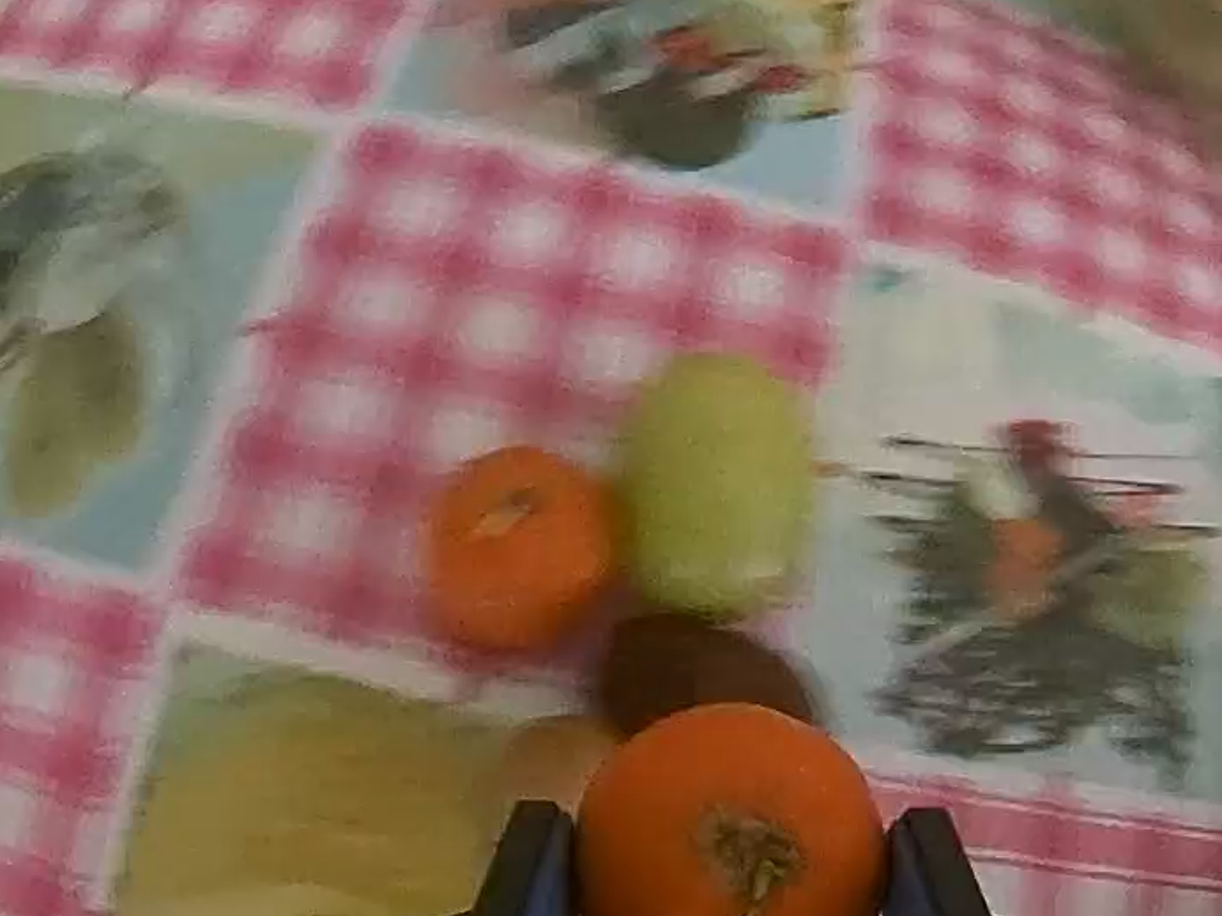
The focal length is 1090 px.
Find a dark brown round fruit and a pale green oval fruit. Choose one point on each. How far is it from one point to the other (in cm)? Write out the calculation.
Dark brown round fruit: pixel (664, 662), depth ≈ 18.3 cm
Pale green oval fruit: pixel (713, 439), depth ≈ 19.0 cm
Difference across the image ≈ 3.9 cm
Depth difference = 19.0 − 18.3 = 0.7 cm
Total distance = √(difference across the image² + depth difference²) = √(3.9² + 0.7²) = 4.0 cm
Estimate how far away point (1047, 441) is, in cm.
24.9
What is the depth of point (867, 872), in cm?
11.0
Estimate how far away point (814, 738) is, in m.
0.119
